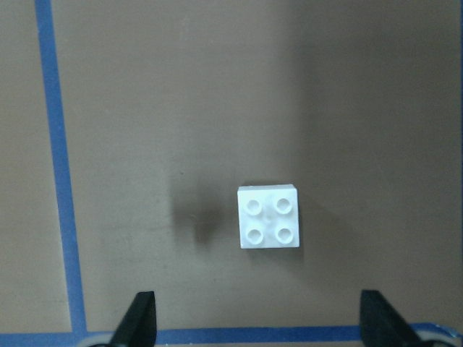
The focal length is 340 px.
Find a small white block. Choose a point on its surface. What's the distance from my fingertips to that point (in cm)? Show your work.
Where the fingertips would meet: at (259, 295), depth ≈ 16.0 cm
Small white block: at (268, 207), depth ≈ 17.8 cm
Forward = object depth − fingertip depth = 17.8 − 16.0 = 1.8 cm
Right of the fingertips ≈ 0.6 cm
Down from the fingertips ≈ -4.0 cm
Straight-line distance = √(forward² + right² + down²) = √(1.8² + 0.6² + (-4.0)²) = 4.4 cm
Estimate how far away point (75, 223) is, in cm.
20.5
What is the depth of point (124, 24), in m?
0.192
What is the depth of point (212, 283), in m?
0.204
